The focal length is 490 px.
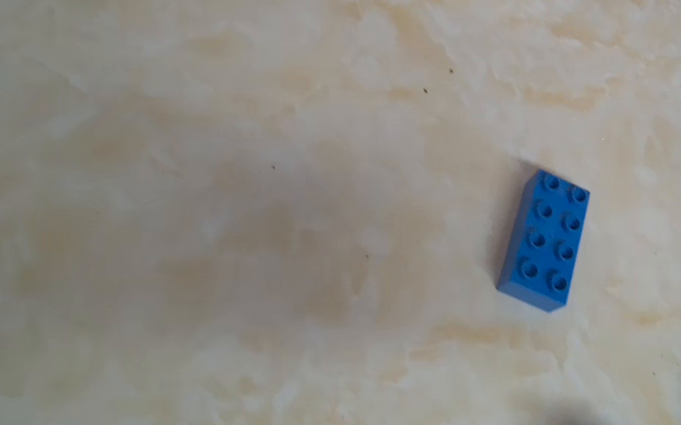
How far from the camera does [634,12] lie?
32.1cm

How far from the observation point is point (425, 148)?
0.897ft

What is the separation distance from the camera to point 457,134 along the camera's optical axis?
278mm

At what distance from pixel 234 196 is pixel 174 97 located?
0.060 metres

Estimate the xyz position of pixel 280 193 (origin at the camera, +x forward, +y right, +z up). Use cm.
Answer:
(25.9, -2.7, 0.9)

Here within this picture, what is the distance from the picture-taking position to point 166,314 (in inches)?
9.26

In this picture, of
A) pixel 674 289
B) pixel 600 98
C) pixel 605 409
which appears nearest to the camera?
pixel 605 409

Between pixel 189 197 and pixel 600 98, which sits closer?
pixel 189 197

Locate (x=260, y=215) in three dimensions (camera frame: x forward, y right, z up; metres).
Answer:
(0.254, -0.037, -0.002)

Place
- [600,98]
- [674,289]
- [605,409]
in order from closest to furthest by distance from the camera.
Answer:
[605,409]
[674,289]
[600,98]

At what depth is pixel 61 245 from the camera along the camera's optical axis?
0.245m

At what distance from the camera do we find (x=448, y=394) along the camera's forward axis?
227 millimetres

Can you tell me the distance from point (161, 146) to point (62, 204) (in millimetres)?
49

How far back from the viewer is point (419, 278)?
0.808 feet

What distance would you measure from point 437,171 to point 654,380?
6.20 inches

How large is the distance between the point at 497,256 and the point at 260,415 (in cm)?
13.7

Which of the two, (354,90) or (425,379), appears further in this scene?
(354,90)

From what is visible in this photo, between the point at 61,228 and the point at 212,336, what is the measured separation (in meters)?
0.083

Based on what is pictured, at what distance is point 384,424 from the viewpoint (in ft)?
0.726

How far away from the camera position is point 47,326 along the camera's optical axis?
0.761ft

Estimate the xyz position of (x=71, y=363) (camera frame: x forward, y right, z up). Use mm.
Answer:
(227, -109, -60)

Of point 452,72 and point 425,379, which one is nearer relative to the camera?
point 425,379

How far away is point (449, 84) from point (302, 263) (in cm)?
13.3
